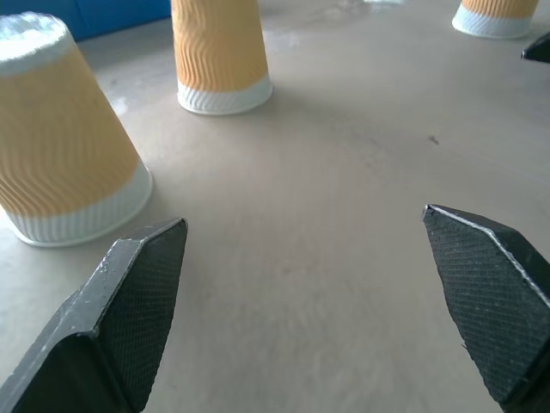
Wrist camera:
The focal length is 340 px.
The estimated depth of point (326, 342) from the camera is 12.9 centimetres.
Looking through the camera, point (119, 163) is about 16.8 centimetres away.
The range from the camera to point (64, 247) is 16.5 centimetres.
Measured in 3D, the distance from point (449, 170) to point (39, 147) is 20.8 centimetres.
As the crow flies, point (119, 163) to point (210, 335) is 9.6 centimetres.
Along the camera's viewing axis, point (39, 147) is 13.9 centimetres out.
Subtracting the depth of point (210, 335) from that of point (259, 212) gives 4.6 centimetres.
